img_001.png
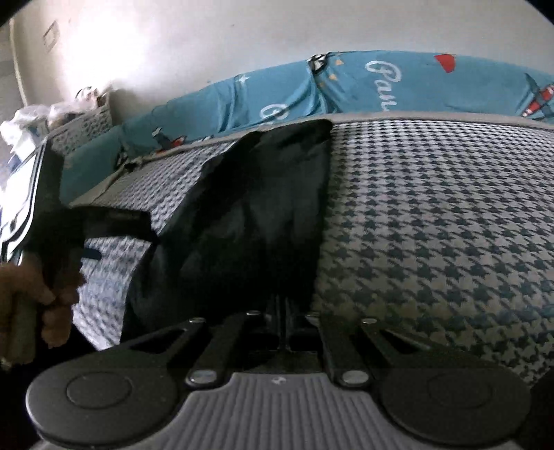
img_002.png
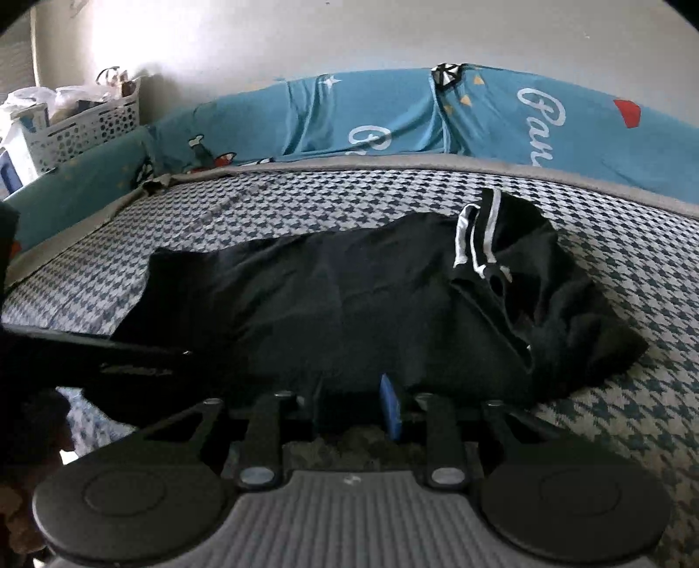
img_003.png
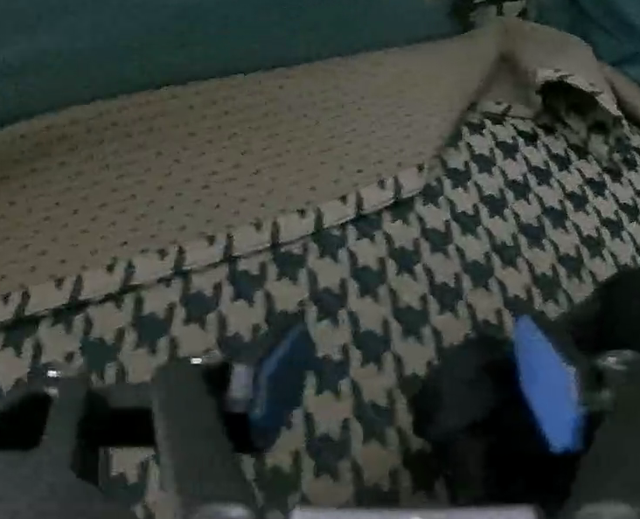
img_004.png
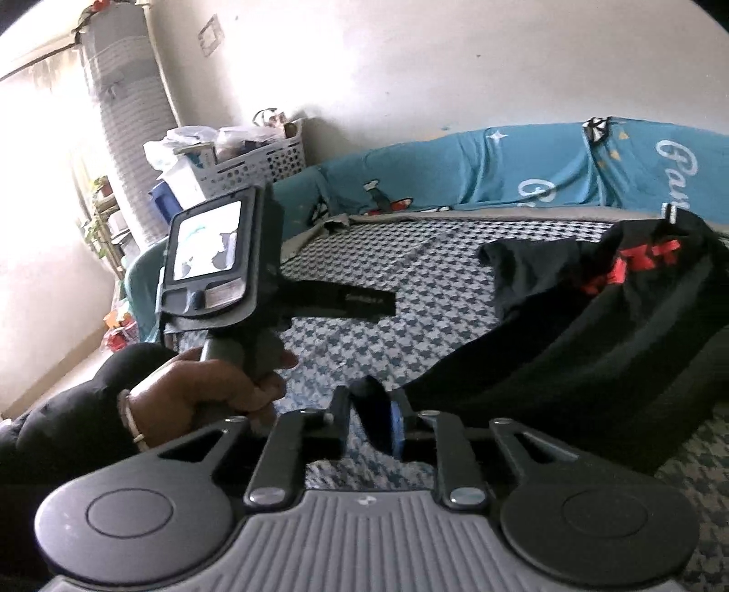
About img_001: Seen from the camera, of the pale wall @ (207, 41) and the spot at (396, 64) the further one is the pale wall @ (207, 41).
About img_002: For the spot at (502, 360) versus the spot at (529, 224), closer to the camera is the spot at (502, 360).
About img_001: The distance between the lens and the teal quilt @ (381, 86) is 501 mm.
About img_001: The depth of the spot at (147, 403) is 43 mm.
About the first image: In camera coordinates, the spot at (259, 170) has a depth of 391 mm.
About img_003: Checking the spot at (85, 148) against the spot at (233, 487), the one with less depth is the spot at (233, 487).
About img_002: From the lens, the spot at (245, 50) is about 556 mm away.
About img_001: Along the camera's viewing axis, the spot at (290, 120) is 604 mm out.
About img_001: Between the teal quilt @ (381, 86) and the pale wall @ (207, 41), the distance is 545 mm.
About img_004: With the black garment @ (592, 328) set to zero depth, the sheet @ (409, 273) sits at 241 mm.
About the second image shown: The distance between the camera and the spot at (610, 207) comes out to 328 mm.
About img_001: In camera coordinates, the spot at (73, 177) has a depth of 592 mm.
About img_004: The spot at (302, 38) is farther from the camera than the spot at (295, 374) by 374 mm.
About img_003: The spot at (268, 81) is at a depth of 325 mm.
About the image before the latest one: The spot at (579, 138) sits 368 mm from the camera.
